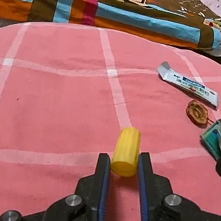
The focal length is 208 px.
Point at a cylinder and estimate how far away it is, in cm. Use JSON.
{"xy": [125, 152], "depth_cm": 11.5}
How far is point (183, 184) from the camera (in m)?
0.133
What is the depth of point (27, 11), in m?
0.484
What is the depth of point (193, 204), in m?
0.073
